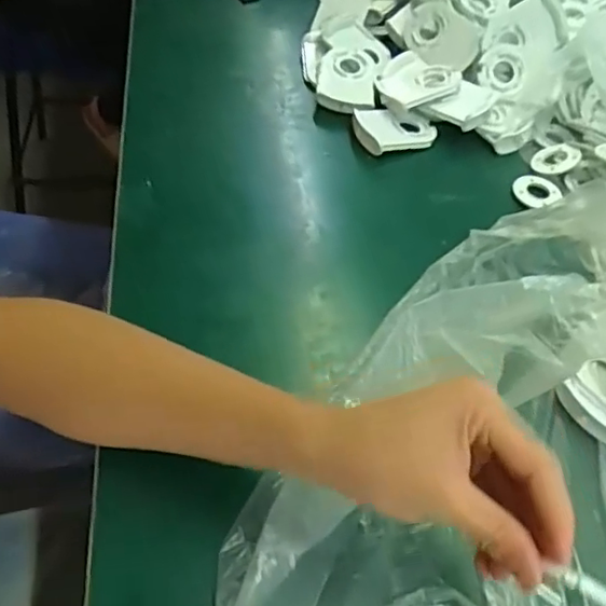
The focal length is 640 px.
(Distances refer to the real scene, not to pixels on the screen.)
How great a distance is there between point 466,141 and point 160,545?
47.5cm

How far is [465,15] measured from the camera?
68.1 cm

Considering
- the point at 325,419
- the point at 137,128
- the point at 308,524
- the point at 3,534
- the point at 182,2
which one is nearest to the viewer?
the point at 325,419

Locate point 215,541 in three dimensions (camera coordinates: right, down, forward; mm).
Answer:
(-51, 138, 370)

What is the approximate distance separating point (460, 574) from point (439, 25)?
0.56 meters

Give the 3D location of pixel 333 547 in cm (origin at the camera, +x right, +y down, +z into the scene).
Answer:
(1.8, 14.1, 36.9)

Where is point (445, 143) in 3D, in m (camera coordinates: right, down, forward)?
(0.142, -0.158, 0.635)

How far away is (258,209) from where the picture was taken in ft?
1.80

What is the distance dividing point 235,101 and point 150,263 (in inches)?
8.55

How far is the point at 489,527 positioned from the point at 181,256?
1.070 feet

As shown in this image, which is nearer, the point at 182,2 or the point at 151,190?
the point at 151,190

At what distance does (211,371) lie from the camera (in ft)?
1.16

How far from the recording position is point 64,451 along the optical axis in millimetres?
1180

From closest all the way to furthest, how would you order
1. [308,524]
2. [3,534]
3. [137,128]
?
[308,524], [3,534], [137,128]

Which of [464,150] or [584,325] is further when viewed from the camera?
[464,150]

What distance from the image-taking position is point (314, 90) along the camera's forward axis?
2.169 ft

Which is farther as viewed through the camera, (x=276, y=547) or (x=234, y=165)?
(x=234, y=165)

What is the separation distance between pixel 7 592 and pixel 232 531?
240mm

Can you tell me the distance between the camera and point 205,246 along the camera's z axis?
524 mm

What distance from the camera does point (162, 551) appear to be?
0.37 m

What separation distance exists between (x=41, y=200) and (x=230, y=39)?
1047 millimetres

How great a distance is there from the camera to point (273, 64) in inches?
26.65

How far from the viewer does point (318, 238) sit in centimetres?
54.7
